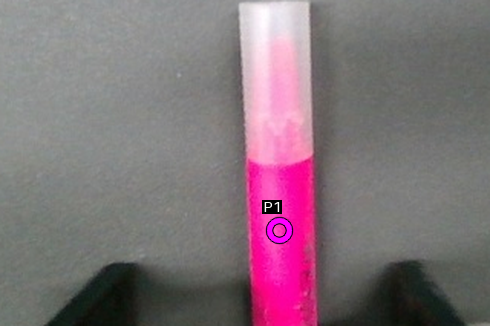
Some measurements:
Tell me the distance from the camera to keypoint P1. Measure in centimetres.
13.3 cm

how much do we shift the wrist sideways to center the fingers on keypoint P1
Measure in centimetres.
0.5 cm right

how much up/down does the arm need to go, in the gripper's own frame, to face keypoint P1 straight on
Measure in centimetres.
3.2 cm up

